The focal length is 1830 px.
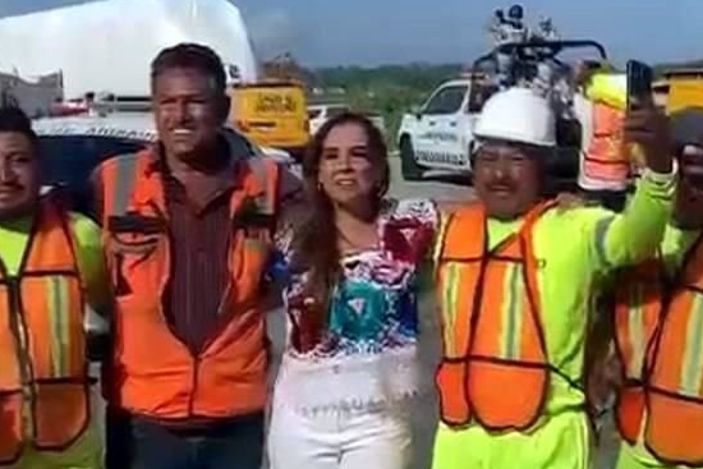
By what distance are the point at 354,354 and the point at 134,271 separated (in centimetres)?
65

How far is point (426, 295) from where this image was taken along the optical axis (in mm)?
4938

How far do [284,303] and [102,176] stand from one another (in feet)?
2.15

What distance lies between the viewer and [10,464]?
4.76 m

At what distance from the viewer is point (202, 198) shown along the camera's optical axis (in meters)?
5.02

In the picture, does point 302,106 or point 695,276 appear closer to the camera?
point 695,276

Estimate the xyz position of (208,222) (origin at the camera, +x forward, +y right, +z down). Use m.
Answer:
(5.01, -0.39, -0.03)

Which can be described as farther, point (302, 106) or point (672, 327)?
point (302, 106)

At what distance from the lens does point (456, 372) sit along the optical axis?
15.8ft

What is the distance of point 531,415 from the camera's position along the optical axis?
4694 millimetres

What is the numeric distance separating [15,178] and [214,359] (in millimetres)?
732

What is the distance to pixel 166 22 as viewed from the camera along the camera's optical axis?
30056 mm

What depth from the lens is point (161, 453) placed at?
505 cm

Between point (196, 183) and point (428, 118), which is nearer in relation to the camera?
point (196, 183)

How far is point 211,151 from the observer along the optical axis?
5.06 metres

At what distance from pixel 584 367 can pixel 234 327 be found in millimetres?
955

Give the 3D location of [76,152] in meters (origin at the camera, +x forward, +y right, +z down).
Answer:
(15.14, -2.26, -0.67)

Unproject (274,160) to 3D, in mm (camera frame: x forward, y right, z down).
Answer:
(5439, -229, -220)

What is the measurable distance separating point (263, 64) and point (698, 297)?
95.2 ft

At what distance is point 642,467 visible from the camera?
4.86 m

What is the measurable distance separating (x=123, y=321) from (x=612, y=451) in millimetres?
2369
